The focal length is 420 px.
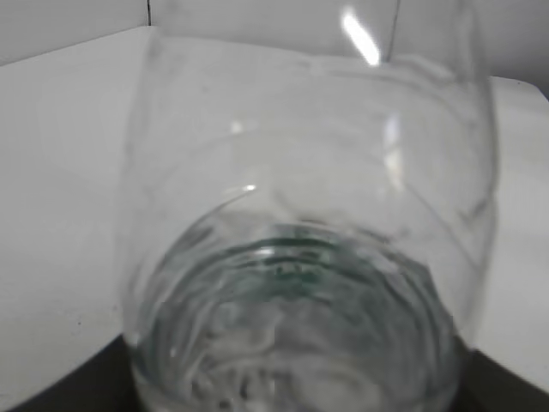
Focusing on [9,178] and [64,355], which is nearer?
[64,355]

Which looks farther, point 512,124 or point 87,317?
point 512,124

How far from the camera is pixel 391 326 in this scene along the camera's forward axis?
3.62 inches

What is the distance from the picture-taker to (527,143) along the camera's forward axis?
410 mm

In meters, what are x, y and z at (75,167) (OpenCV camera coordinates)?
(-0.127, -0.017, 0.266)

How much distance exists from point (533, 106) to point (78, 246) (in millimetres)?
527

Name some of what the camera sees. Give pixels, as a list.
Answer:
- bottle (309, 258)

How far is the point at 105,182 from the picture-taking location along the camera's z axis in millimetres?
260

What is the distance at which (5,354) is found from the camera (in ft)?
0.511

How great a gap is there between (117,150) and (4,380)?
6.90 inches

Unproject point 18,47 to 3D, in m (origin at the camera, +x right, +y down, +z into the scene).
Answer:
(-0.250, -0.141, 0.410)

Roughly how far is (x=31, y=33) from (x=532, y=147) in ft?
1.639

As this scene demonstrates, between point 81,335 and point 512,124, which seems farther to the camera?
point 512,124

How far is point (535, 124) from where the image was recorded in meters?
0.462

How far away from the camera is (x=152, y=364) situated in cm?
8.0

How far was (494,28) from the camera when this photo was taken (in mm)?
529

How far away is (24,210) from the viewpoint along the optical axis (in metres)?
0.224
